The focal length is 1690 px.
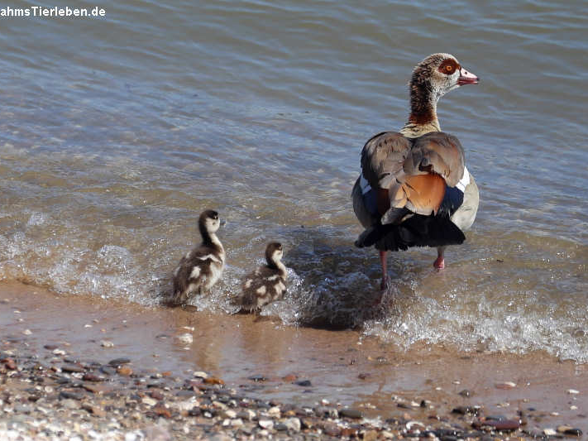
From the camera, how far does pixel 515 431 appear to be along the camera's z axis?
9820 mm

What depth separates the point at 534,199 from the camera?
62.2ft

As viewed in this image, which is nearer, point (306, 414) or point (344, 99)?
point (306, 414)

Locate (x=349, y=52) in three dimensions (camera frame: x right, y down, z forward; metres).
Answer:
(0.97, -2.94, 29.67)

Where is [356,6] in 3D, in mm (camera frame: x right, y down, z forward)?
(1206, -4166, 32899)

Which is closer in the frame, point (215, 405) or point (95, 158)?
point (215, 405)

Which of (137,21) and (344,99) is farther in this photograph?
(137,21)

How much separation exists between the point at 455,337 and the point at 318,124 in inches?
435

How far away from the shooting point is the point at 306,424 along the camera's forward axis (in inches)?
376

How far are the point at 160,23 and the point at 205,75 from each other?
4506 mm

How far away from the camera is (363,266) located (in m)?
15.8

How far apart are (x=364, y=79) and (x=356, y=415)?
18.0 metres

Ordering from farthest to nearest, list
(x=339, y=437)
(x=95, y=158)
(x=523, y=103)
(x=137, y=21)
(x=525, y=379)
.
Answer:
(x=137, y=21) > (x=523, y=103) > (x=95, y=158) > (x=525, y=379) > (x=339, y=437)

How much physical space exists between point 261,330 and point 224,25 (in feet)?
62.5

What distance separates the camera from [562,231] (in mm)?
17123

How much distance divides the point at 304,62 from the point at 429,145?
604 inches

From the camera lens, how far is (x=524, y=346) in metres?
12.8

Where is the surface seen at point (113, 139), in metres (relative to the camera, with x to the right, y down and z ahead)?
(-2.34, -1.05, 21.98)

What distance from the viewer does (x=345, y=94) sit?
26.3 meters

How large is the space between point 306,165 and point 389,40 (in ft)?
32.8

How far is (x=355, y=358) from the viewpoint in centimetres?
1231

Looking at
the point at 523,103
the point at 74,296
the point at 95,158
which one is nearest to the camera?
the point at 74,296

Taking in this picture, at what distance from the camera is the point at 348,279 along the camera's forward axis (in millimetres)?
14919
